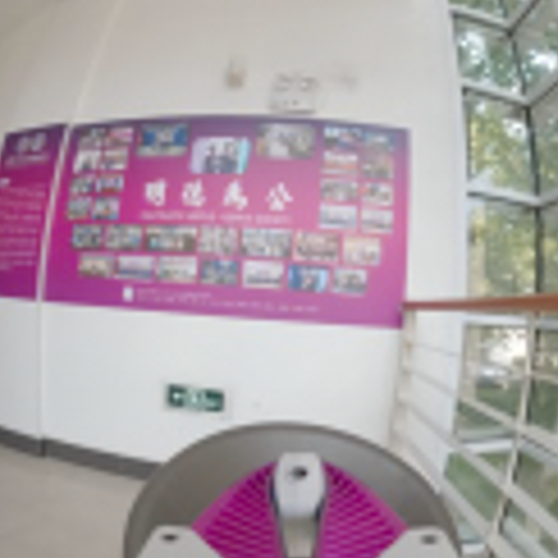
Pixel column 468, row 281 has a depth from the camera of 88.4 in.
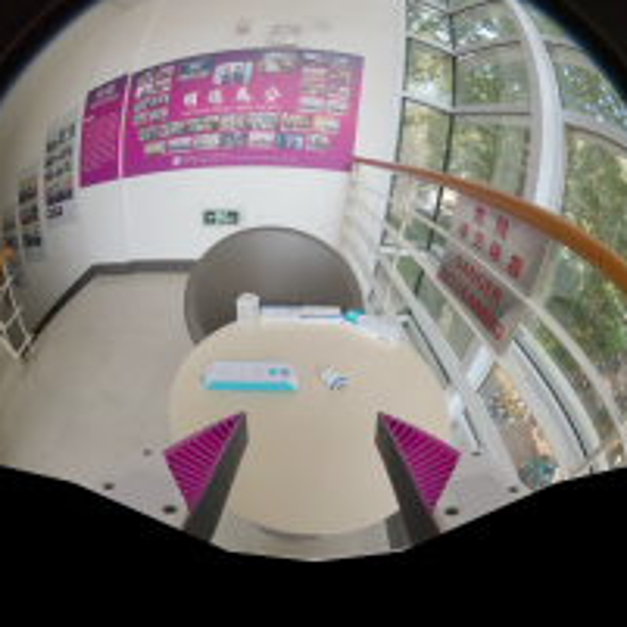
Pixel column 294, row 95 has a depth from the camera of 67.2 in.
